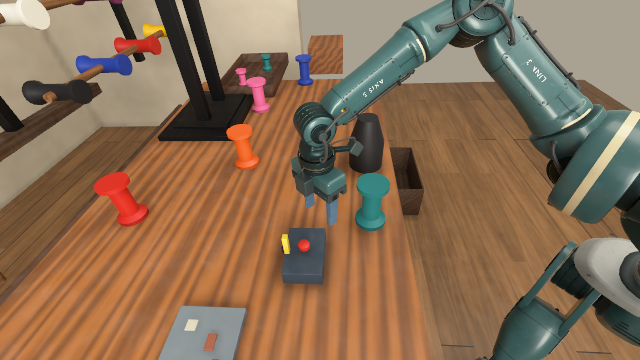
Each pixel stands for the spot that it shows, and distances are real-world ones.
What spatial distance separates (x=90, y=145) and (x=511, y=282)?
3431mm

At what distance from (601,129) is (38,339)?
1063mm

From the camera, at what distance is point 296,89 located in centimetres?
146.2

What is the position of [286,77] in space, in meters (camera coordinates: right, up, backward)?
(-0.287, 0.879, -2.533)

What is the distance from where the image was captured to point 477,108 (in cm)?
289.8

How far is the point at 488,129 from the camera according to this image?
2602 mm

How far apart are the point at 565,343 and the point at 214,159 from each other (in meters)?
1.654

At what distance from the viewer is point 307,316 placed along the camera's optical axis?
604 mm

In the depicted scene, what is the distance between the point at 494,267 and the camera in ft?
5.171

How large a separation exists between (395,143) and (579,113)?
2.096m

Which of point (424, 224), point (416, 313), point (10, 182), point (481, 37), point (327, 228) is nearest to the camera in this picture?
point (481, 37)

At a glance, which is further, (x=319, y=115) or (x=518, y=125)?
(x=518, y=125)

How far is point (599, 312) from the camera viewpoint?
26.68 inches

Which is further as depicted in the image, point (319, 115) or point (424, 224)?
point (424, 224)

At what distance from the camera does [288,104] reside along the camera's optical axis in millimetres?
1341

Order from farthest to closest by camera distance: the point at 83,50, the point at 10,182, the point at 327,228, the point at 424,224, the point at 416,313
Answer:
the point at 83,50, the point at 10,182, the point at 424,224, the point at 327,228, the point at 416,313

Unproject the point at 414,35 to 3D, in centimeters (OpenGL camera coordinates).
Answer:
(14.0, 21.4, -43.8)

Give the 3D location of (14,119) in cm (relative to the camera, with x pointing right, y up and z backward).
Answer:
(-135.2, 26.8, -130.7)

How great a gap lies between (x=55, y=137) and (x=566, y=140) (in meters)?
3.355

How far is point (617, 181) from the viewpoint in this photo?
403 millimetres

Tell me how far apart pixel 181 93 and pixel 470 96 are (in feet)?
9.428

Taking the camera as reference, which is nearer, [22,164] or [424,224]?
[424,224]

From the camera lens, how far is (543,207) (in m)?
1.881
